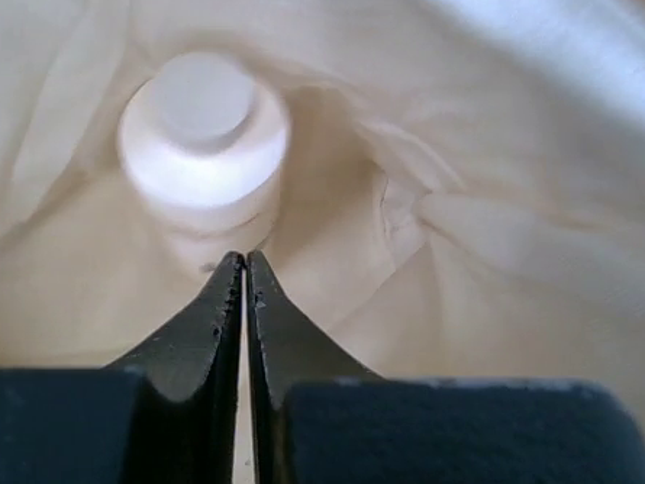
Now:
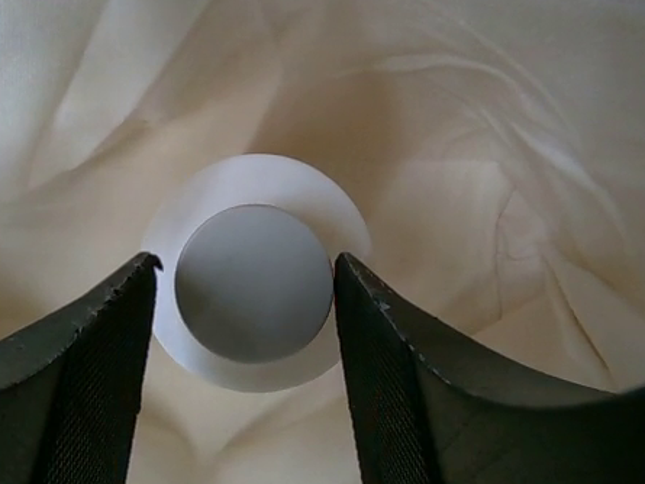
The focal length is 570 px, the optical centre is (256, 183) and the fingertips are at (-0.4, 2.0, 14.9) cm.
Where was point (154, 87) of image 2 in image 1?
[85, 139]
